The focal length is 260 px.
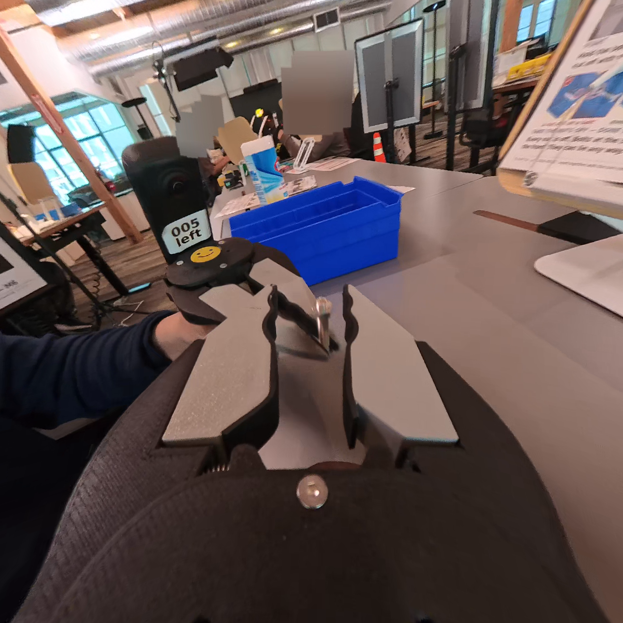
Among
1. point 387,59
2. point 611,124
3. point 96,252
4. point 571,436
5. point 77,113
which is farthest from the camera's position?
point 77,113

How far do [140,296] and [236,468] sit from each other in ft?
10.313

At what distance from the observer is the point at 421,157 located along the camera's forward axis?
13.734ft

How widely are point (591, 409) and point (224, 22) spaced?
694.5 cm

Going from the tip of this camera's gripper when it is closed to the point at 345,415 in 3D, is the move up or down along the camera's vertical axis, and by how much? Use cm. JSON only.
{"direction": "down", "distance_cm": 4.8}

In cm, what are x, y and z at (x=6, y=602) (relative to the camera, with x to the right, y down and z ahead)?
(-24.1, 23.0, 20.7)

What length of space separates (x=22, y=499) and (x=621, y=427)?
1.676 ft

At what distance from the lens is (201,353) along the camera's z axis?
0.286 ft

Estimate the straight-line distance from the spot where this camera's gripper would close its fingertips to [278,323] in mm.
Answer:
30

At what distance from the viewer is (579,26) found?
0.795 feet

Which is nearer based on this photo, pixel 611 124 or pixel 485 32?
pixel 611 124

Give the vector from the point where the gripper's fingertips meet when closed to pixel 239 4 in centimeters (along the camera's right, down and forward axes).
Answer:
(-119.0, -506.9, 417.8)

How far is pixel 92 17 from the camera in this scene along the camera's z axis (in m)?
3.889

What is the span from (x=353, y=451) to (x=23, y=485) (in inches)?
13.01

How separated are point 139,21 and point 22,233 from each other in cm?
504.4

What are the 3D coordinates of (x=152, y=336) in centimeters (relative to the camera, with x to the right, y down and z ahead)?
(-18.6, 2.9, 30.6)

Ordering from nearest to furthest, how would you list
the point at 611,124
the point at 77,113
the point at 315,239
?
1. the point at 611,124
2. the point at 315,239
3. the point at 77,113

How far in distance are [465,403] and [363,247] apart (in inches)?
14.41

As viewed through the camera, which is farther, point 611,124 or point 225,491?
point 611,124

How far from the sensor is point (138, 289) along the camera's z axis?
2765 millimetres

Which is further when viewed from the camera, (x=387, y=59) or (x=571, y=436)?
(x=387, y=59)

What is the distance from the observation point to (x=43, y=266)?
2.310ft

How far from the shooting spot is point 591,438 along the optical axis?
0.181 meters

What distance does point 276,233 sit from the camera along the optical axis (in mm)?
568

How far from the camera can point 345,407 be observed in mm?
81

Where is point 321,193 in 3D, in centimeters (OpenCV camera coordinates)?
(2.1, -24.7, 54.5)

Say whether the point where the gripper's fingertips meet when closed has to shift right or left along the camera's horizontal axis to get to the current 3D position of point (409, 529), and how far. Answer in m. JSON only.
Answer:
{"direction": "right", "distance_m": 0.017}
